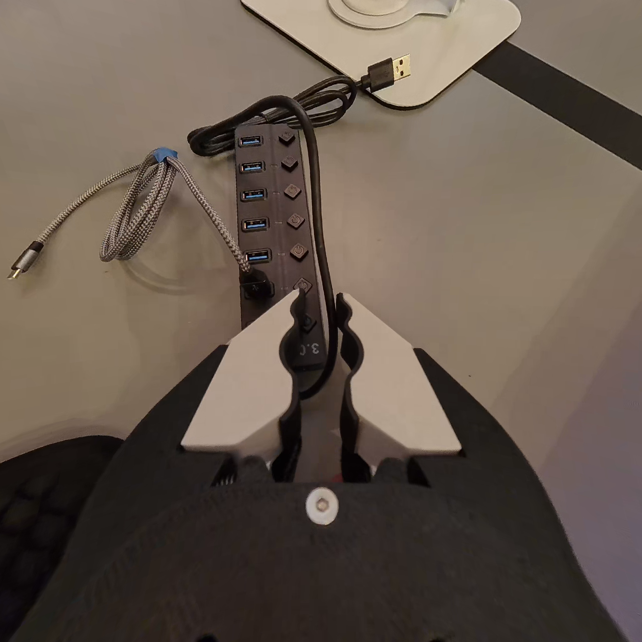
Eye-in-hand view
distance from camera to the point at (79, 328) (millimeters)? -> 174 millimeters
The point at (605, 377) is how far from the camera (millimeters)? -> 158 millimeters
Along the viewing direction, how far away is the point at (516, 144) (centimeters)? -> 20.5 centimeters
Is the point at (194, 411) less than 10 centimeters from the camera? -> Yep
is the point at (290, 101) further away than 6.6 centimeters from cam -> Yep
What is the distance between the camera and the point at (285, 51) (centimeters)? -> 23.8 centimeters
